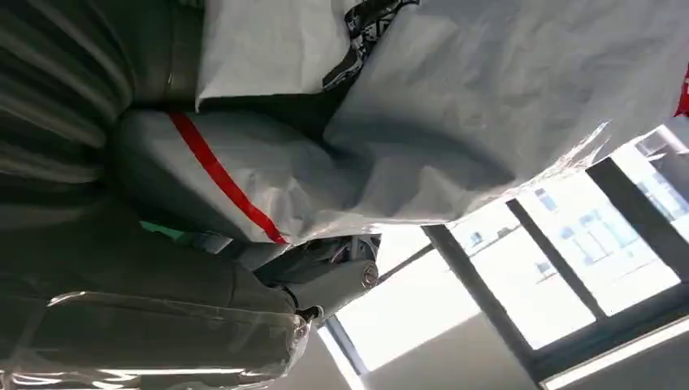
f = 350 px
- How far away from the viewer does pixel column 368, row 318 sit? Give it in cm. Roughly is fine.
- 278 centimeters
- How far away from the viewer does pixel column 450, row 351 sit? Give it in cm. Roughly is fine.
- 253 centimeters
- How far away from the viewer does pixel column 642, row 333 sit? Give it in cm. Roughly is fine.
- 214 centimeters
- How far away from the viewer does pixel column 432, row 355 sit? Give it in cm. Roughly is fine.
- 257 centimeters
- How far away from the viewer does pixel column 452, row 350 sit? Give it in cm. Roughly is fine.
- 253 centimeters
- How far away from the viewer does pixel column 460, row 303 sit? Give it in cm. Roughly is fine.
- 256 centimeters
